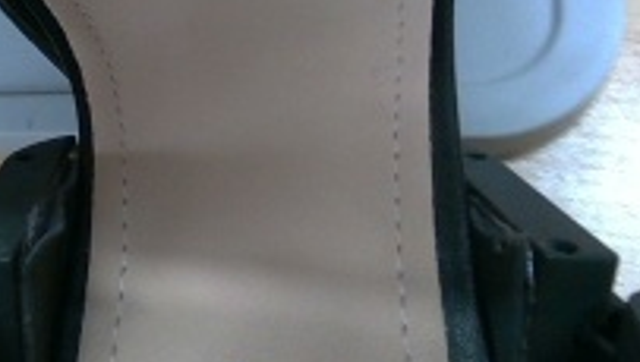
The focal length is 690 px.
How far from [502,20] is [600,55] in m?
0.016

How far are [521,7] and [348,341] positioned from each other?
73mm

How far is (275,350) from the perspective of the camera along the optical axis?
0.076 meters

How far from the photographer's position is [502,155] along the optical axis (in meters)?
0.129

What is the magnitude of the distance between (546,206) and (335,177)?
2.4 centimetres

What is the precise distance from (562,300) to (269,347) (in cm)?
3.0

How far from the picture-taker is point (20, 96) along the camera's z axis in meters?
0.139

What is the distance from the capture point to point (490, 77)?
0.402 feet

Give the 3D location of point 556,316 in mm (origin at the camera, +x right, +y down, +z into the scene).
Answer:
(23, 14, 77)

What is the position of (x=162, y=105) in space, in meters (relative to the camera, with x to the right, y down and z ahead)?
(-0.020, -0.010, 0.085)

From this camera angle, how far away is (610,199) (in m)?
0.125

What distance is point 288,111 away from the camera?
0.281ft

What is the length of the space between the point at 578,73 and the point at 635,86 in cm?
1.5

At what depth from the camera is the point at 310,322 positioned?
0.078m

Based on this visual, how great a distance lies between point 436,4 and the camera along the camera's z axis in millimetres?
91

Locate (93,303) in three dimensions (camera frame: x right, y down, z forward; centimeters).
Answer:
(-2.6, 1.4, 7.7)

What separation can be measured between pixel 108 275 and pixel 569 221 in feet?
0.171

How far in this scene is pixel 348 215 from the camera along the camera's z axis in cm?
8.2
